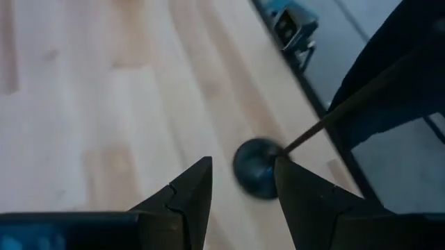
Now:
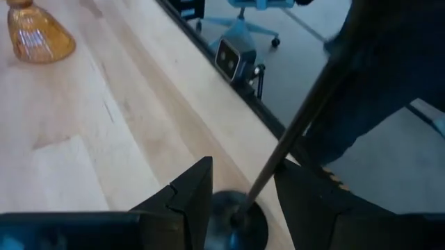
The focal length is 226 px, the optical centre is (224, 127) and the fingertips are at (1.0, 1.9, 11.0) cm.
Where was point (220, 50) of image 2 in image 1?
[281, 18]
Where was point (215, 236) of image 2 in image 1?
[255, 167]
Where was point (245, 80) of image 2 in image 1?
[296, 51]
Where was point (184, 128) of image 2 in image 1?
[236, 80]
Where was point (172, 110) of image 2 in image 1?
[228, 63]
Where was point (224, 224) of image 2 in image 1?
[264, 161]
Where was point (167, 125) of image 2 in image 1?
[222, 73]
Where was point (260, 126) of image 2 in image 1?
[299, 95]
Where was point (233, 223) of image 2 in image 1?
[271, 160]
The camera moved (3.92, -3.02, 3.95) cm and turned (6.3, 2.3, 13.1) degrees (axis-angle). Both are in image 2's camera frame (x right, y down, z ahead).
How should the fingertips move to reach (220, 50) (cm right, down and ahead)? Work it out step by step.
Same point in image 1: (281, 18)
Lens distortion: small
With the camera's turn undone = (281, 18) rotated by (-6.3, -2.3, -13.1) degrees = (247, 39)
Disparity in x = 247 − 220 = 27 px
Pixels from centre = 247 − 224 = 23 px
Depth = (focal length × move right − pixels from centre × move ahead) / disparity = (226 × 3.92 − 23 × 3.95) / 27 = (885.92 − 90.85) / 27 = 795.07 / 27 = 29.4 cm
Right of the camera = (x − centre x) × depth / focal length = (220 − 224) × 29.4 / 226 = -0.5 cm
Down from the camera = (y − centre y) × depth / focal length = (50 − 127) × 29.4 / 226 = -10.0 cm
Offset = (right, down, depth) − fingertips = (-0.5, -10.0, 29.4) − (1.0, 1.9, 11.0) = (-1.5, -11.9, 18.4) cm
Between the fingers? no
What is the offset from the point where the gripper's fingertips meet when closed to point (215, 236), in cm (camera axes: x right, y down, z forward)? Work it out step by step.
Same point in image 1: (255, 167)
Lens distortion: small
With the camera's turn undone = (255, 167) rotated by (-6.3, -2.3, -13.1) degrees = (258, 185)
Disparity in y = 185 − 236 = -51 px
Pixels from centre = 185 − 127 = 58 px
Depth = (focal length × move down − pixels from centre × move ahead) / disparity = (226 × (-3.02) − 58 × 3.95) / (-51) = (-682.52 − 229.1) / (-51) = -911.62 / (-51) = 17.9 cm
Right of the camera = (x − centre x) × depth / focal length = (215 − 224) × 17.9 / 226 = -0.7 cm
Down from the camera = (y − centre y) × depth / focal length = (236 − 127) × 17.9 / 226 = 8.6 cm
Offset = (right, down, depth) − fingertips = (-0.7, 8.6, 17.9) − (1.0, 1.9, 11.0) = (-1.7, 6.7, 6.9) cm
Between the fingers? no
